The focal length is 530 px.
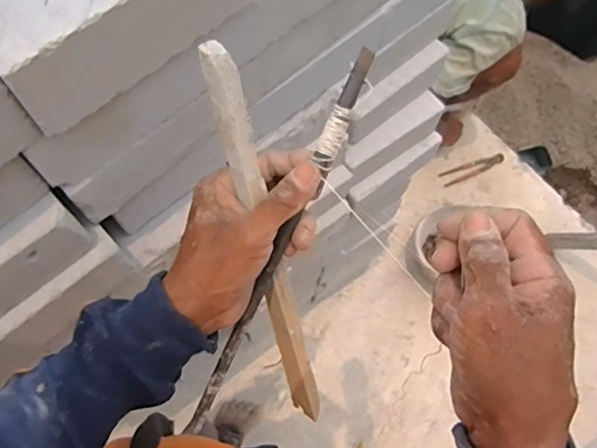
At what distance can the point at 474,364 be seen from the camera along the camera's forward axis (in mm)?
260

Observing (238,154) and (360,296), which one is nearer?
(238,154)

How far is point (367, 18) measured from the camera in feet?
2.046

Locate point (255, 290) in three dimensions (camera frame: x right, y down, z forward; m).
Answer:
(-0.031, 0.048, 0.376)

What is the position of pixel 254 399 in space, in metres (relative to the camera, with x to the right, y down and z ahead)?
(-0.120, 0.475, 1.425)

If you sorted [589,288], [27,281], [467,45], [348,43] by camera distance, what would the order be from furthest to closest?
1. [589,288]
2. [467,45]
3. [348,43]
4. [27,281]

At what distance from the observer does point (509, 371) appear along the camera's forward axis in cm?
25.1

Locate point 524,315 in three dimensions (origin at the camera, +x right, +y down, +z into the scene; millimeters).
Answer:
(110, 44, 258)

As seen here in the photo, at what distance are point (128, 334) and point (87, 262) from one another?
0.652ft

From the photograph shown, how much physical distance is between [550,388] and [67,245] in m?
0.399

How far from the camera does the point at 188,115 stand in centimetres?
49.1

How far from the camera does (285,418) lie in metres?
1.402

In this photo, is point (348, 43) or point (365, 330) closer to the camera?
point (348, 43)

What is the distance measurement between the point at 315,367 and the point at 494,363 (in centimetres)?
126.9

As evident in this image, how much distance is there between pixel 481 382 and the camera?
25.9 centimetres

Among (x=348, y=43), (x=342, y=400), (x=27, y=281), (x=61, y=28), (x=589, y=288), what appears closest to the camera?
(x=61, y=28)

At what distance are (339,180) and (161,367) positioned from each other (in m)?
0.511

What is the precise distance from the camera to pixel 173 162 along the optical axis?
53.4 cm

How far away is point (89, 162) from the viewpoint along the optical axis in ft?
1.441

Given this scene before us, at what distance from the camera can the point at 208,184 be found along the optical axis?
1.157 feet

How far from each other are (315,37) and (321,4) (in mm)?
41

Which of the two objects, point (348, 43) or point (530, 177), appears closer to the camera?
point (348, 43)

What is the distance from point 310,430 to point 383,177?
0.820 metres
